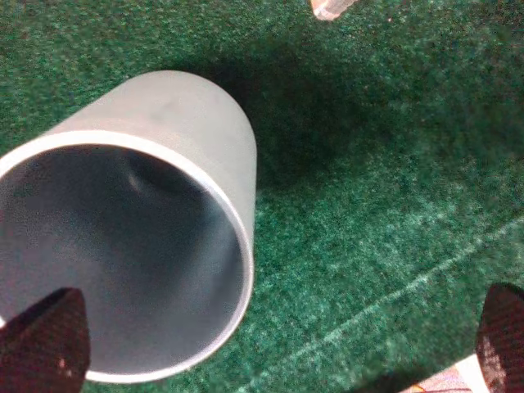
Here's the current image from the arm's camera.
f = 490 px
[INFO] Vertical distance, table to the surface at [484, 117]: 0.0cm
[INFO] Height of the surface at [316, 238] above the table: 0.0cm
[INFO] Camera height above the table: 21.3cm
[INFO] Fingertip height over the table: 11.2cm
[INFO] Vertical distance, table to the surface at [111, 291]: 7.4cm
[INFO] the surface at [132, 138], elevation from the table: 10.5cm
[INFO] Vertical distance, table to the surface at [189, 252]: 4.7cm
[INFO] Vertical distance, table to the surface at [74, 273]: 7.5cm
